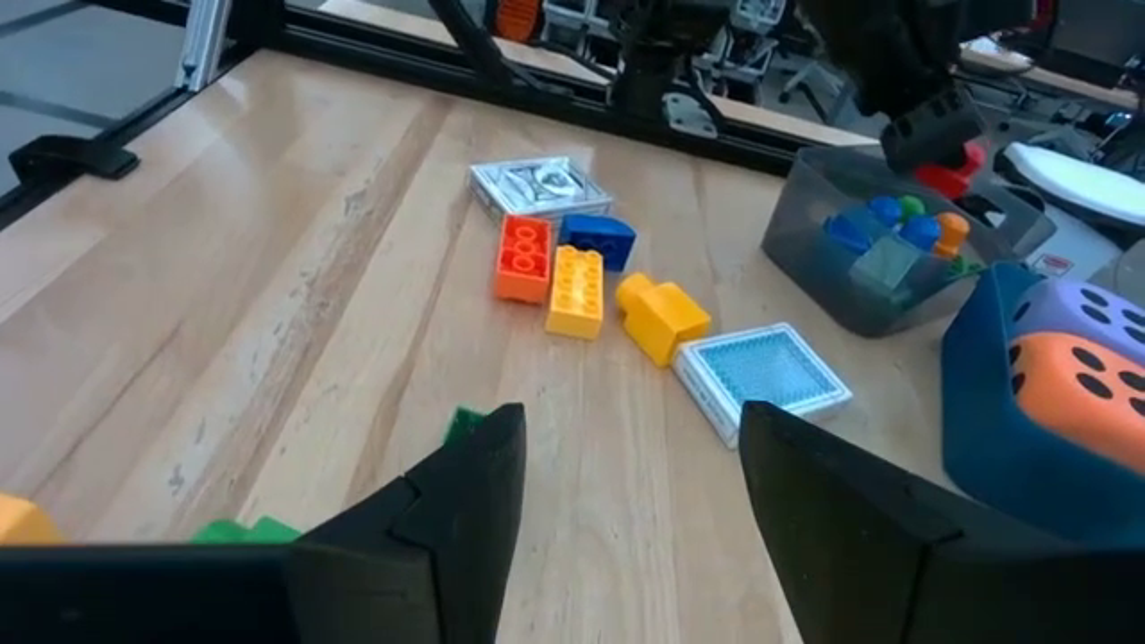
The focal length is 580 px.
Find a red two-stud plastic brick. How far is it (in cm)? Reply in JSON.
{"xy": [523, 271], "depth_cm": 35.4}
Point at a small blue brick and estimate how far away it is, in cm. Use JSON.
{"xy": [591, 233], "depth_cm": 38.5}
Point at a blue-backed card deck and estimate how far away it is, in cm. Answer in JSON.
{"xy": [737, 367], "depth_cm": 34.2}
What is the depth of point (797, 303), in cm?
43.8
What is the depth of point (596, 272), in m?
0.371
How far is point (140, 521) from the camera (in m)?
0.223
